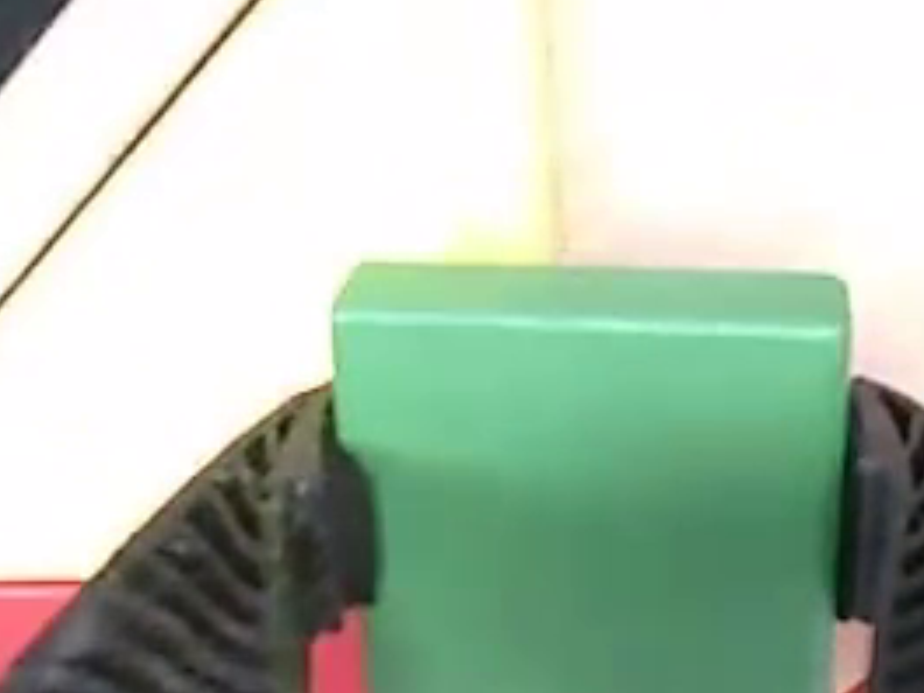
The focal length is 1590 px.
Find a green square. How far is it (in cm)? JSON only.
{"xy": [603, 453], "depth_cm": 11.9}
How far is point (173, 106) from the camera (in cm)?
12.8
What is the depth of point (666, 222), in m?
0.133
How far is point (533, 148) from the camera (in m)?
0.129
